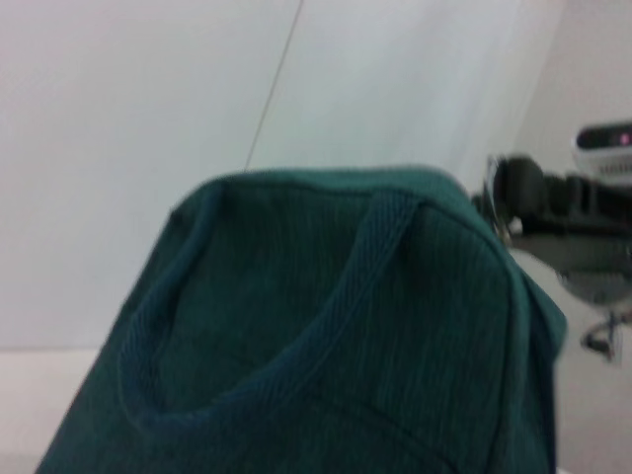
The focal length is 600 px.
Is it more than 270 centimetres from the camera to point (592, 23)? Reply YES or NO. NO
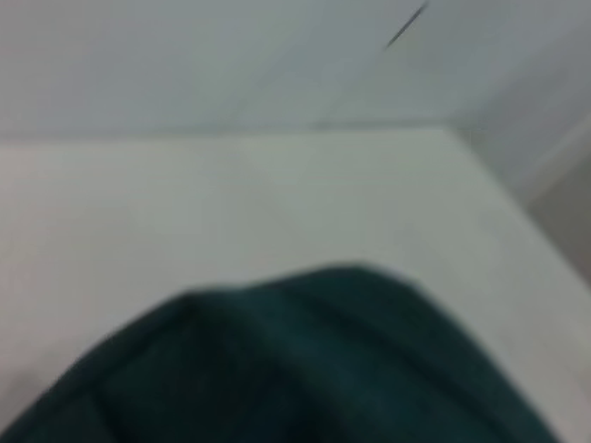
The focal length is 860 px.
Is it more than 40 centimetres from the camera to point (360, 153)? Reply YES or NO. YES
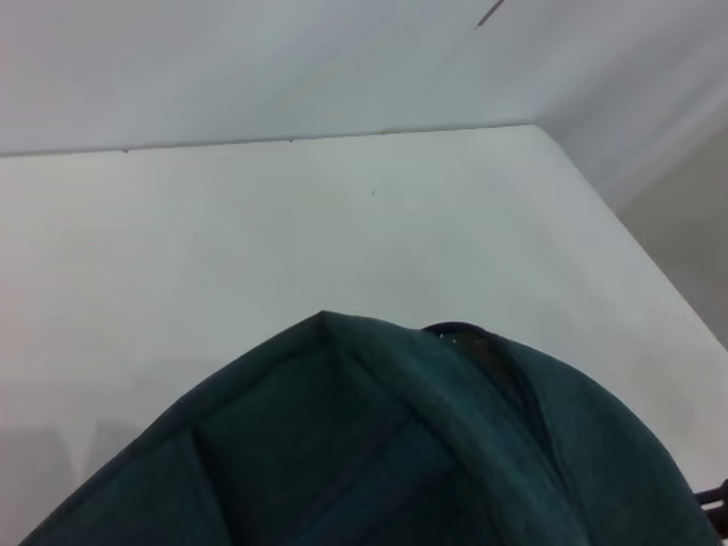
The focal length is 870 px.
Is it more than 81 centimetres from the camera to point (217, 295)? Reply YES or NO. NO
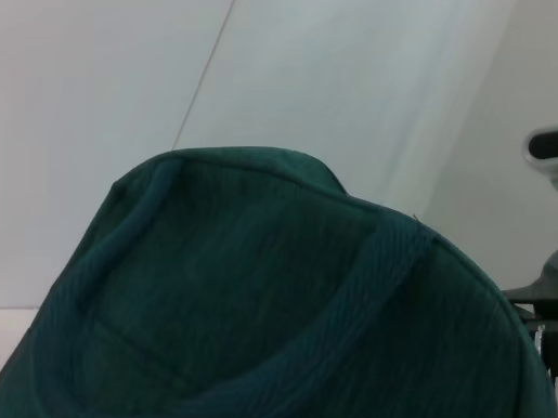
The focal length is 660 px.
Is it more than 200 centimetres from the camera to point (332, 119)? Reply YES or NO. NO
